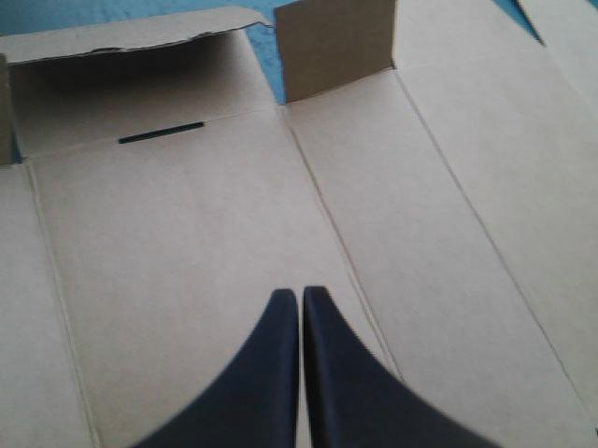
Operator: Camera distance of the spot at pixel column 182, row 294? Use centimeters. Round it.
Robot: 28
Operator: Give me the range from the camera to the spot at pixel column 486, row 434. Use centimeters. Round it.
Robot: 29
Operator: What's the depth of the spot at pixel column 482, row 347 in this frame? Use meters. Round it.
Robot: 0.32
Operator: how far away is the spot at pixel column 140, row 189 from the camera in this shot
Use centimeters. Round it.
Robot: 30
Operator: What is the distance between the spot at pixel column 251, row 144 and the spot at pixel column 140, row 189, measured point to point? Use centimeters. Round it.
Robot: 8
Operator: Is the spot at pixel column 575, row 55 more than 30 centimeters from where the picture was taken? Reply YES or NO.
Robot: YES
